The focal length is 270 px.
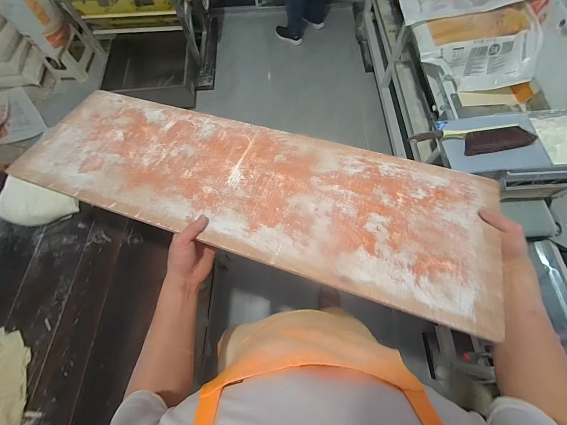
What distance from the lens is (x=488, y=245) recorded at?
1.489ft

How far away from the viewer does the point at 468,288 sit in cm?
42.0

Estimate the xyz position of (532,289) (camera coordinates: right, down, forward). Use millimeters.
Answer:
(411, 126, 440)

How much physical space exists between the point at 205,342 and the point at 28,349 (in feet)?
2.036

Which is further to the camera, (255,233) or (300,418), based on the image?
(255,233)

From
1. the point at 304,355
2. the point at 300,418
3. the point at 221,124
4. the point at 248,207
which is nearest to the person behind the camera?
the point at 300,418

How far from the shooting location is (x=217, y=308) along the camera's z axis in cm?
133.5

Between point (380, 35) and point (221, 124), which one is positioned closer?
point (221, 124)

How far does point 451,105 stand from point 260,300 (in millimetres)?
1289

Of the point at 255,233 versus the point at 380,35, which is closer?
the point at 255,233

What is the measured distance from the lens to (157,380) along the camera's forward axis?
417mm

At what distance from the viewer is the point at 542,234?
111.7cm

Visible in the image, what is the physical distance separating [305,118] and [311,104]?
15.7cm

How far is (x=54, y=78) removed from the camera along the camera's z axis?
2.110 metres

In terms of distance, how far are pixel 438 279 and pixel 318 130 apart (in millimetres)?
1636

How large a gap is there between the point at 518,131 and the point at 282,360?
97.7 cm

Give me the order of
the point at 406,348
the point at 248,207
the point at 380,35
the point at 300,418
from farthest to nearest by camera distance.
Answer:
the point at 380,35 > the point at 406,348 > the point at 248,207 > the point at 300,418

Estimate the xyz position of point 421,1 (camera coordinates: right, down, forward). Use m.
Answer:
(0.644, -0.984, 1.209)

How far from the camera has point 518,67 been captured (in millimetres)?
1094

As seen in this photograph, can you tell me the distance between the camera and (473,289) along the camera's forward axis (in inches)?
16.47

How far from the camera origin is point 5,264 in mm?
862

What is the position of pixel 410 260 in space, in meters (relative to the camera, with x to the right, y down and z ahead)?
(0.211, 0.079, 0.445)

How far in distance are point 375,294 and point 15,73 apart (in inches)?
112.36
